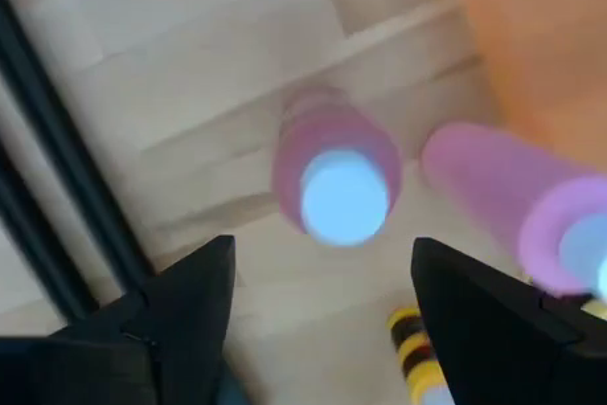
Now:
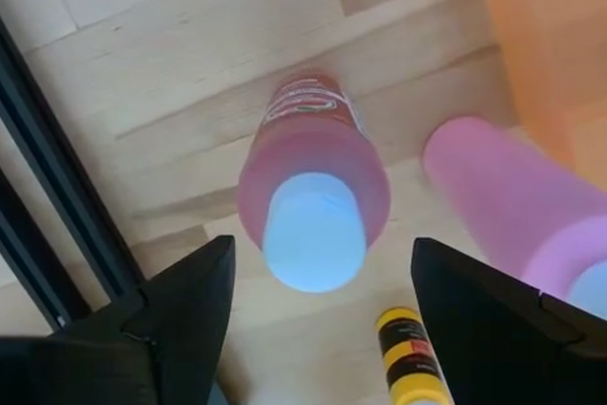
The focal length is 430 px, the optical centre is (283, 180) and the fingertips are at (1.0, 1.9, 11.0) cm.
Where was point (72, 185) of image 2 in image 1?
[98, 201]
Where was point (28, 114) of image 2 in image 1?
[60, 134]
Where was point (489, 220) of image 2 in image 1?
[484, 200]
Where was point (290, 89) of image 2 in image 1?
[302, 98]
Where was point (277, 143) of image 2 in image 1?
[304, 131]
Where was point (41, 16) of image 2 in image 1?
[73, 47]
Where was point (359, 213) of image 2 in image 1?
[381, 177]
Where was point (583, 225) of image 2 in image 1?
[563, 189]
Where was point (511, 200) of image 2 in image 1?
[501, 180]
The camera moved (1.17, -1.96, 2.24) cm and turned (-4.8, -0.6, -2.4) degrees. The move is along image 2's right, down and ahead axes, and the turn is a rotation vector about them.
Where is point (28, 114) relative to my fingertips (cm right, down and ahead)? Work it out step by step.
Match in image 1: (60, 134)
Lens distortion: small
Without the rotation = (60, 134) rotated by (4.8, 0.6, 2.4) degrees = (66, 88)
Parallax in x = 66 − 28 = 38 px
Pixels from centre = 66 − 283 = -217 px
Depth = (focal length × move right − pixels from centre × move ahead) / parallax = (430 × 1.17 − (-217) × 2.24) / 38 = (503.1 − (-486.08)) / 38 = 989.18 / 38 = 26.0 cm
Right of the camera ≈ -15.6 cm
Down from the camera ≈ -4.0 cm
Offset = (right, down, depth) − fingertips = (-15.6, -4.0, 26.0) − (1.0, 1.9, 11.0) = (-16.6, -5.9, 15.0) cm
Would the fingertips close on that exact spot? no
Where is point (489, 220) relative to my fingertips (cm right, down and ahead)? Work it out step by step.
Match in image 1: (484, 200)
Lens distortion: small
Without the rotation = (484, 200) rotated by (4.8, 0.6, 2.4) degrees = (489, 173)
Parallax in y = 173 − 220 = -47 px
Pixels from centre = 173 − 180 = -7 px
Depth = (focal length × move down − pixels from centre × move ahead) / parallax = (430 × (-1.96) − (-7) × 2.24) / (-47) = (-842.8 − (-15.68)) / (-47) = -827.12 / (-47) = 17.6 cm
Right of the camera = (x − centre x) × depth / focal length = (489 − 283) × 17.6 / 430 = 8.4 cm
Down from the camera = (y − centre y) × depth / focal length = (220 − 180) × 17.6 / 430 = 1.6 cm
Offset = (right, down, depth) − fingertips = (8.4, 1.6, 17.6) − (1.0, 1.9, 11.0) = (7.4, -0.3, 6.6) cm
Would the fingertips close on that exact spot? no
